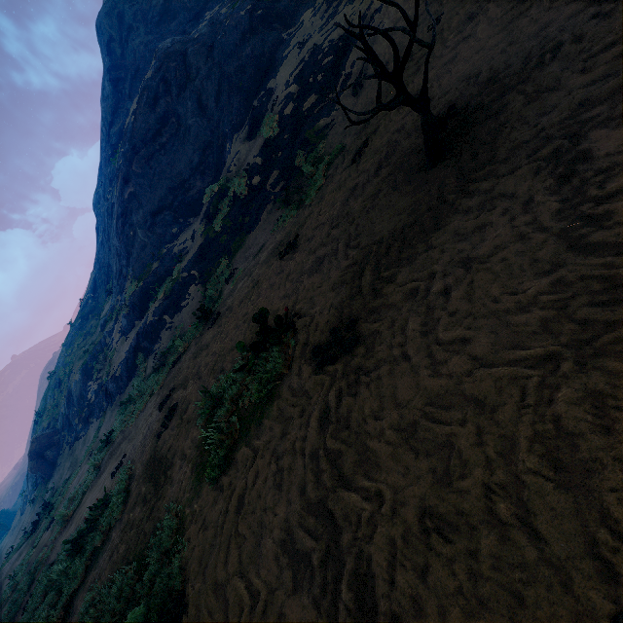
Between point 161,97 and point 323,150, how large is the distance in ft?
52.2

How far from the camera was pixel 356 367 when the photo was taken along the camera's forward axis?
3162 millimetres

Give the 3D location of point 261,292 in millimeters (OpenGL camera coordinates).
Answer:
(-1249, 473, -7762)

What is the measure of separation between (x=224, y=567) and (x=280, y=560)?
0.94 meters

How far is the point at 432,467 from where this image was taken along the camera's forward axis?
6.53 feet

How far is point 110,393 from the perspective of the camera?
20.2 m

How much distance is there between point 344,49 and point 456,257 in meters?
12.2

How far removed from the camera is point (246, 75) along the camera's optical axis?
16375 mm

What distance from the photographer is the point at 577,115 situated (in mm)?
2672

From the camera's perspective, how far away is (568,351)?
172 cm

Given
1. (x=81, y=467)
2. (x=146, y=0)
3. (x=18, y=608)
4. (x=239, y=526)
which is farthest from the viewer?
(x=146, y=0)

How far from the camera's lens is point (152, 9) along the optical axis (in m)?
27.2

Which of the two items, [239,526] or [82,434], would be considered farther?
[82,434]

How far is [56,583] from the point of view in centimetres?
680

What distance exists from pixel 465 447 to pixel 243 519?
2.51 metres

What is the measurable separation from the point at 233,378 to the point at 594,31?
20.5ft

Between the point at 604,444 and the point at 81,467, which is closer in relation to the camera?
the point at 604,444

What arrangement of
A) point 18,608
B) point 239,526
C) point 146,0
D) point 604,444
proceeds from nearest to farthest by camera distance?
point 604,444 < point 239,526 < point 18,608 < point 146,0

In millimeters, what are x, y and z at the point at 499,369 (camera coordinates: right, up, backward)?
(1186, -365, -1961)

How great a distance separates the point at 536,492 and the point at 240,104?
20081 millimetres

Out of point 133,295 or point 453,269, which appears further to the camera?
point 133,295

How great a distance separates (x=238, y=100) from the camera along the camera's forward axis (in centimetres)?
1694

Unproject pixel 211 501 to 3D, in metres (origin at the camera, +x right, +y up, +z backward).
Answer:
(-1.27, -2.42, -3.96)
